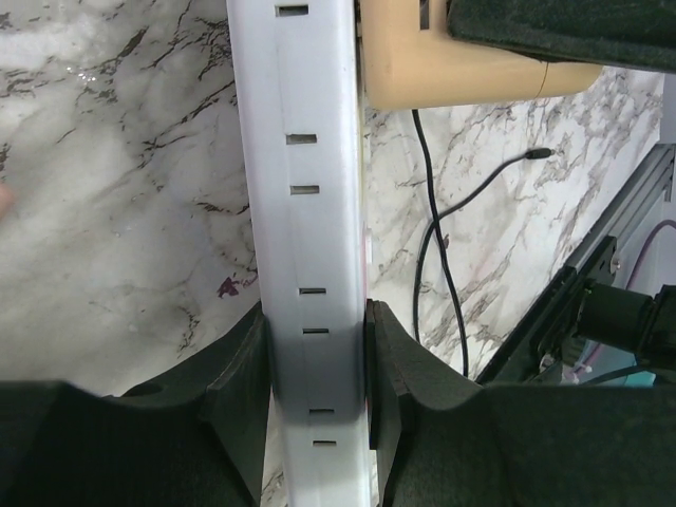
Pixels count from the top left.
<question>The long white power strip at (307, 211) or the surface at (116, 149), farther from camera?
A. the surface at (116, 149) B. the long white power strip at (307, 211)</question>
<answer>A. the surface at (116, 149)</answer>
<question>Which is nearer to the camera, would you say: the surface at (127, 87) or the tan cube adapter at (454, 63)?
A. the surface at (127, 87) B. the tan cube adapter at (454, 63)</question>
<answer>B. the tan cube adapter at (454, 63)</answer>
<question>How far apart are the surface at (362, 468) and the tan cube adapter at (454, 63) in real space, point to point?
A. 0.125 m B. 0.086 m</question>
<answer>A. 0.125 m</answer>
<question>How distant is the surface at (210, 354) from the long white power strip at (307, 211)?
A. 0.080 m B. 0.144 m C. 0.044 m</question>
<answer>C. 0.044 m</answer>
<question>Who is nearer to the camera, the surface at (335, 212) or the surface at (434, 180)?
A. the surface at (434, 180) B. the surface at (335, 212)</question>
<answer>B. the surface at (335, 212)</answer>
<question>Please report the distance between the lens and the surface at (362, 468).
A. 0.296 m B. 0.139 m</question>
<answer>B. 0.139 m</answer>
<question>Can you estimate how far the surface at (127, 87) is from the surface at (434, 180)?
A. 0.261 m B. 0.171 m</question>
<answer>B. 0.171 m</answer>
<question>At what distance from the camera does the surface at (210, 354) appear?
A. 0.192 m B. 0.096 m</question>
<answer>B. 0.096 m</answer>
